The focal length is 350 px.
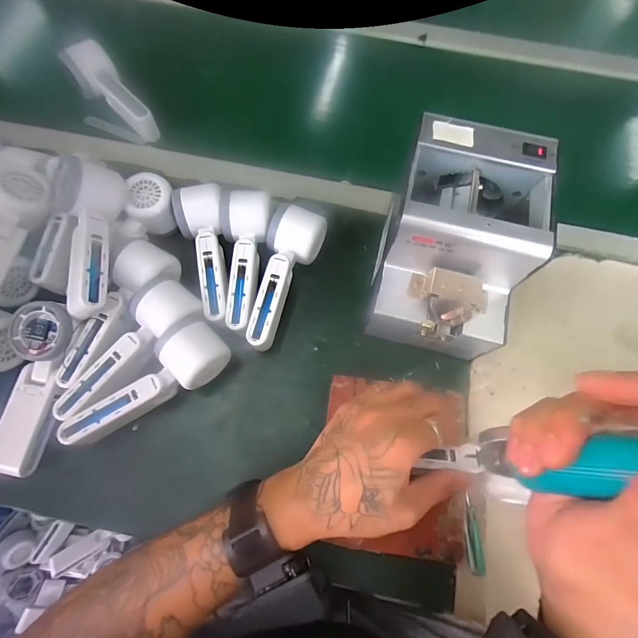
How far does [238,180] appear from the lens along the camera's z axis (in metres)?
0.48

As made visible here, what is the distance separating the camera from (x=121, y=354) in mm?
344

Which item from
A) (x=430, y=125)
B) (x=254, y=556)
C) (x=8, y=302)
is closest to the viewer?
(x=254, y=556)

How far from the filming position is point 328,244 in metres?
0.44

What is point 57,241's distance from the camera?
37.8cm

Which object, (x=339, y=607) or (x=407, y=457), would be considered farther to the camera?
(x=339, y=607)

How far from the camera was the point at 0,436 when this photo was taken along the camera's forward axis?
1.101 feet

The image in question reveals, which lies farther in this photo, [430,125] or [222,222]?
[222,222]

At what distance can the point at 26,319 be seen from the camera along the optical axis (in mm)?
339

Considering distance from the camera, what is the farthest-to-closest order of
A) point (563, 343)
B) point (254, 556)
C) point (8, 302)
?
point (563, 343) → point (8, 302) → point (254, 556)

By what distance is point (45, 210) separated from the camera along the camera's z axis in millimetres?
383

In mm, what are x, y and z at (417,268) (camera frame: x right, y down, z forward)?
(95, -49, 343)

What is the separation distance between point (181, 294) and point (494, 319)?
0.32 metres

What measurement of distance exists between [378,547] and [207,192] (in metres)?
0.39

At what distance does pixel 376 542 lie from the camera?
0.30 meters

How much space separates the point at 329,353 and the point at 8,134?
501mm

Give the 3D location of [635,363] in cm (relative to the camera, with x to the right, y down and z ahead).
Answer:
(36.1, 5.0, 40.4)

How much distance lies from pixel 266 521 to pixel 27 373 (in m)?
0.28

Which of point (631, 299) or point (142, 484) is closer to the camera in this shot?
point (142, 484)

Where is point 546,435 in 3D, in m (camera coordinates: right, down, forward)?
(0.116, 0.060, 0.181)

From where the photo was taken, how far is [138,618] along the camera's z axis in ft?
0.81

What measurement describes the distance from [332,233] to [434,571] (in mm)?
371

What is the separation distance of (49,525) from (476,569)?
830 millimetres
